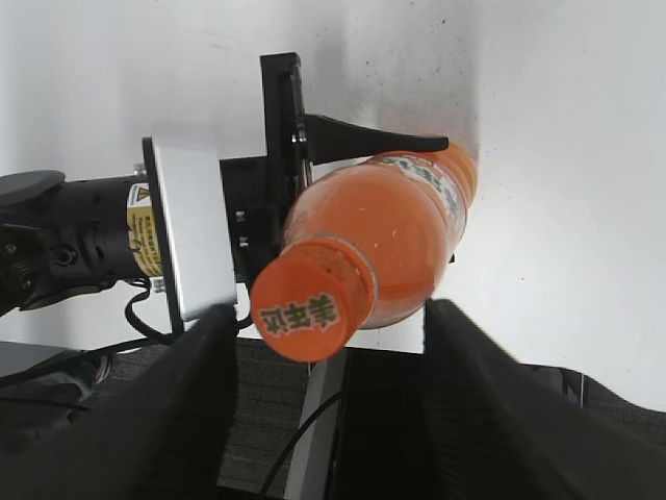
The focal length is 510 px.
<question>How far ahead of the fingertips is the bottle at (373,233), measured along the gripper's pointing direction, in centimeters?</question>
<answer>4.4 centimeters</answer>
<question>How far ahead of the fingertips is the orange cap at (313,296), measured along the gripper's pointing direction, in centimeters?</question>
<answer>1.7 centimeters</answer>
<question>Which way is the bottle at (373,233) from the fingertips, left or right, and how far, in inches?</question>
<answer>Right 0.6 inches</answer>
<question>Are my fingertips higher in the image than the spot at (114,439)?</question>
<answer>Yes</answer>
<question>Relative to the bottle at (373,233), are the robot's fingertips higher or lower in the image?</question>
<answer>Lower</answer>
